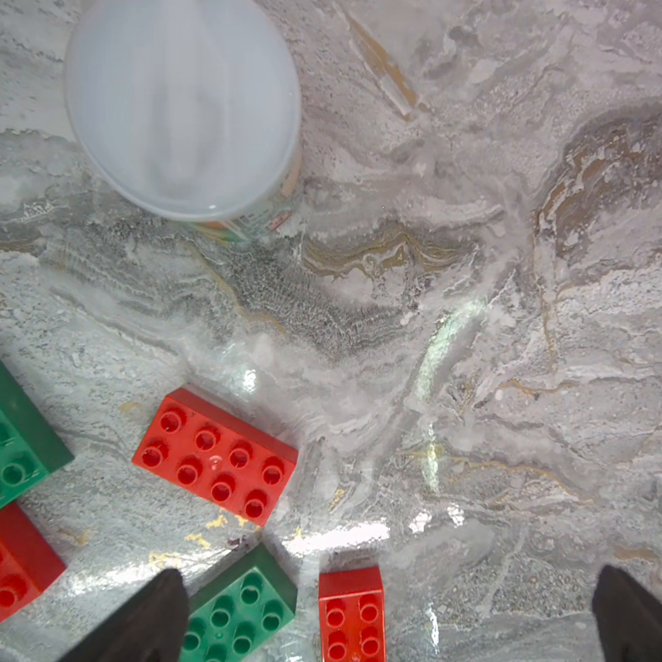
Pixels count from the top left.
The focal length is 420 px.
Operator: Which way should the gripper move sideways to back away from the white cup, right or left, from the camera's view?
Robot: Right.
Operator: Picture a shutter sliding down over the image from the top. Which gets covered first: the red brick seen at (215, 456) or the white cup?
Robot: The white cup.
Operator: If the camera moved only as far as the red brick seen at (215, 456) is away, would it still fall short of the white cup?
Robot: No.
Operator: Of the statements the white cup is nearer or the red brick seen at (215, 456) is nearer, regarding closeness to the lens, which one holds?
Robot: The white cup is nearer.
